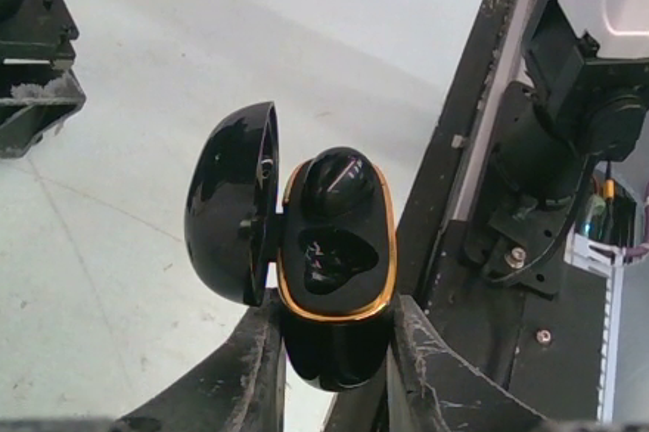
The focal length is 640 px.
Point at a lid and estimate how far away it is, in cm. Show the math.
Pixel: (233, 189)
Edge pixels: (187, 199), (277, 204)
Size in the image = √((277 - 187)² + (204 - 199)²) = 90 px
Actual size ≈ 1.7 cm
Depth = focal length · actual size / size in the image = 640 · 1.7 / 90 = 12.1 cm
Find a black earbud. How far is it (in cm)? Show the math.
Pixel: (338, 186)
Edge pixels: (306, 184), (372, 184)
Size in the image = 372 - 306 = 66 px
Actual size ≈ 1.4 cm
Depth = focal length · actual size / size in the image = 640 · 1.4 / 66 = 13.6 cm
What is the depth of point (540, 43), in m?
0.377
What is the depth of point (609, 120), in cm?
35.8
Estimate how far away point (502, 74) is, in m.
0.546
